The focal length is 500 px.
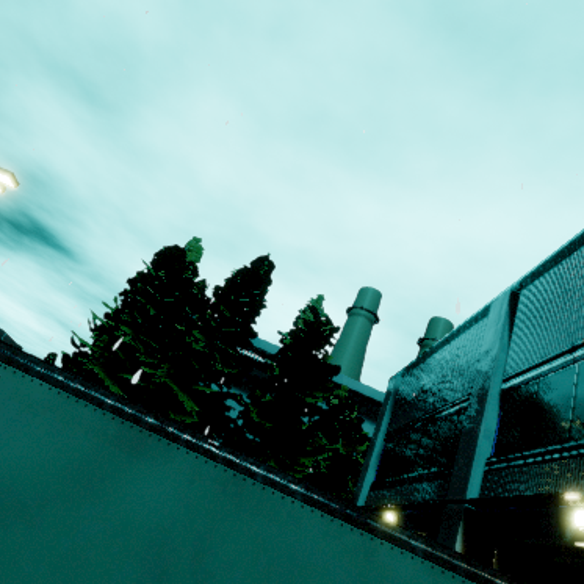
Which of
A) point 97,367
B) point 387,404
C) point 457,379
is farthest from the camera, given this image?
point 97,367

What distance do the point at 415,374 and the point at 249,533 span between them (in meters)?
13.5

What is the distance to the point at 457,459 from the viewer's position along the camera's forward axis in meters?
11.1

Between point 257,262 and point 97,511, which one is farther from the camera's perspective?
point 257,262

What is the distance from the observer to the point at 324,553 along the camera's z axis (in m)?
5.10

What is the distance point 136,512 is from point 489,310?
10683 mm

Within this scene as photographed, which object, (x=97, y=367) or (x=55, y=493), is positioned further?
(x=97, y=367)

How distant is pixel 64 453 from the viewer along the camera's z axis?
16.7 ft

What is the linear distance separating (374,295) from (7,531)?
155 feet

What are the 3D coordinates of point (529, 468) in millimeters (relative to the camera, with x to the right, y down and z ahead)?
(3963, 2959, 8713)

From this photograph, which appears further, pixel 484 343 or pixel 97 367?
pixel 97 367

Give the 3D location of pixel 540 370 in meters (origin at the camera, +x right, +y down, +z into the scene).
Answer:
(4.63, 1.45, 9.67)

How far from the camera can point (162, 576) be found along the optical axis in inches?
189

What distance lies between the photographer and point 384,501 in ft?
50.3

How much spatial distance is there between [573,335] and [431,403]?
20.9 feet

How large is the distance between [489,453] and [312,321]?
61.5 ft

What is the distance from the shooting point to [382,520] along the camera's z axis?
5.34 metres

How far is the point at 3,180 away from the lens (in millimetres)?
17017

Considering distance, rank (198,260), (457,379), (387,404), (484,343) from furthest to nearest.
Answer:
1. (198,260)
2. (387,404)
3. (457,379)
4. (484,343)

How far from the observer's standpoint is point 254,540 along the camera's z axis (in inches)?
198

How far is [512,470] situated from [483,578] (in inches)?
176

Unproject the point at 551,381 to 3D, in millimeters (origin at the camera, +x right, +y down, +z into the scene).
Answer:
(4697, 1614, 9423)

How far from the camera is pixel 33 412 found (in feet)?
17.0
